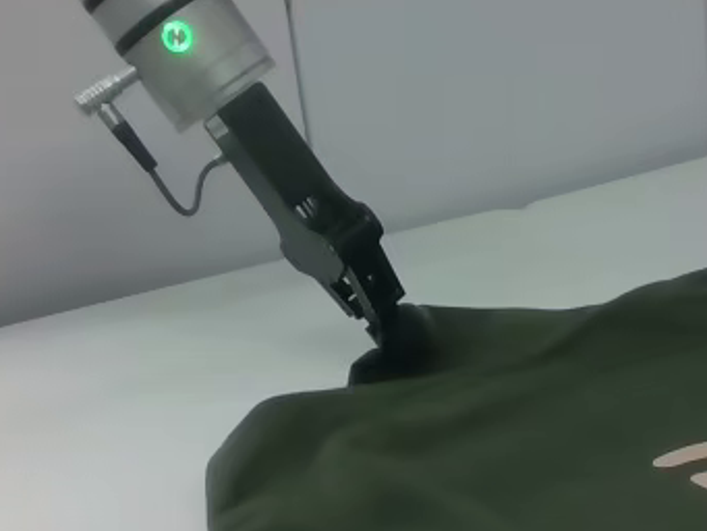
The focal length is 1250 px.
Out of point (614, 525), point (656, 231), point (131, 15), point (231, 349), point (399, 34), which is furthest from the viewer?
point (399, 34)

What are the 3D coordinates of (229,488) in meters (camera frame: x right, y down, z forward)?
(-0.049, 0.087, 0.491)

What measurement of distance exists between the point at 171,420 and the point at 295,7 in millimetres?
409

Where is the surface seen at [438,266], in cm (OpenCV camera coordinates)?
(5.7, 0.1, 84.3)

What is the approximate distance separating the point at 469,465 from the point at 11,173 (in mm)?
482

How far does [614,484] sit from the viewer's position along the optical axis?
46.1 cm

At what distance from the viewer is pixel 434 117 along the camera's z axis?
990 mm

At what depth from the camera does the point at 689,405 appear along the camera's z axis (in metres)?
0.529

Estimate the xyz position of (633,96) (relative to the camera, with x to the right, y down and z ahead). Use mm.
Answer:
(239, -144, 1068)

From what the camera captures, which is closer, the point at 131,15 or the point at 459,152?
the point at 131,15

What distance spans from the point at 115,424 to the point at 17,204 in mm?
294

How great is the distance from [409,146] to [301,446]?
0.496m

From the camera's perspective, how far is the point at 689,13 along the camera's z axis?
107.7cm

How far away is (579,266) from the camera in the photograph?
2.597 feet

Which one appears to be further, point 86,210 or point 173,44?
point 86,210

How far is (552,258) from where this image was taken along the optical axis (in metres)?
0.826

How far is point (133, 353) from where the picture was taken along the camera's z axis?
0.746 metres

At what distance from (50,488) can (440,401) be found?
0.175 m

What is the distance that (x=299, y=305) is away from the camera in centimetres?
79.9

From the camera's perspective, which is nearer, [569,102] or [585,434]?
[585,434]

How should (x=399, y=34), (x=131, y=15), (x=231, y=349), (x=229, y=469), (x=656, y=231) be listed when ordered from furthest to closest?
(x=399, y=34) → (x=656, y=231) → (x=231, y=349) → (x=131, y=15) → (x=229, y=469)

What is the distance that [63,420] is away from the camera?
64.3 cm

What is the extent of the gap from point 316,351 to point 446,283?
0.448 feet
